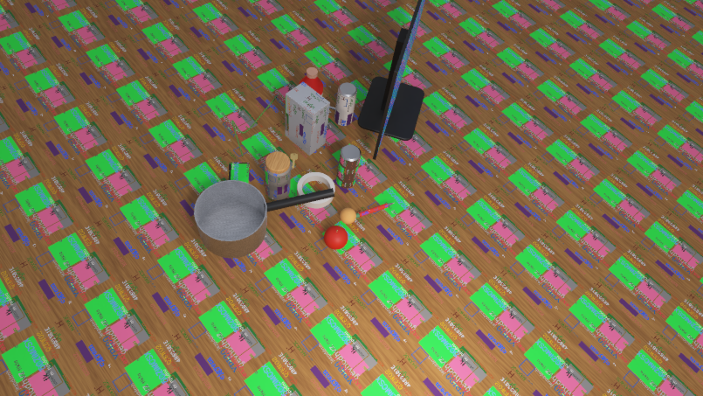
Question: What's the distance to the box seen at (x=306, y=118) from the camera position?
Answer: Estimated at 142 centimetres.

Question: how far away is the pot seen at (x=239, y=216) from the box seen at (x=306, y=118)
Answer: Roughly 31 centimetres in a straight line.

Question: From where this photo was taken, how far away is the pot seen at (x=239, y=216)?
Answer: Estimated at 140 centimetres.

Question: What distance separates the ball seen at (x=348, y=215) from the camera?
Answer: About 140 centimetres from the camera.

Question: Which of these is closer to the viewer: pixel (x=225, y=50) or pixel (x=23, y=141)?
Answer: Pixel (x=23, y=141) sits closer.

